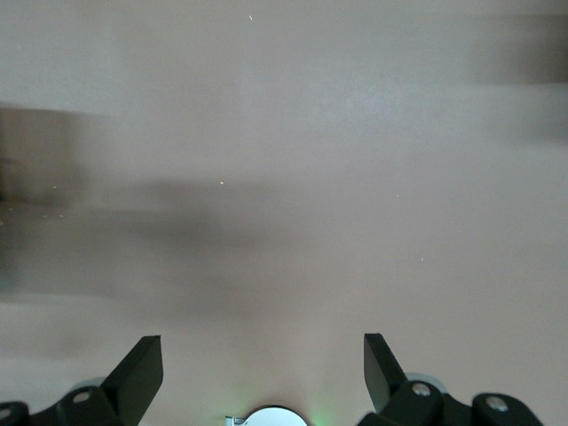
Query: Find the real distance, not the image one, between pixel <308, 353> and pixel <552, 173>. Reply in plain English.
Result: Measured point to point, pixel <308, 353> and pixel <552, 173> are 54.2 cm apart.
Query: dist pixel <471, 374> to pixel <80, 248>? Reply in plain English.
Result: The straight-line distance between pixel <471, 374> and pixel <80, 248> is 79.9 cm.
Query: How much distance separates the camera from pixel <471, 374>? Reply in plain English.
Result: From the lens, pixel <471, 374> is about 66.9 cm away.
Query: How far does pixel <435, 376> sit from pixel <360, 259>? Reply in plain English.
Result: As the crow flies, pixel <360, 259> to pixel <435, 376> is 29.1 cm.
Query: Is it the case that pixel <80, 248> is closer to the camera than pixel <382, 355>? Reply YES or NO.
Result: NO
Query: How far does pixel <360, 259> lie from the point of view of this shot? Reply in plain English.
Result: Pixel <360, 259> has a depth from the camera of 62.7 cm.
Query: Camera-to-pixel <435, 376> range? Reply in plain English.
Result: From where the picture was taken, pixel <435, 376> is about 67.4 cm away.
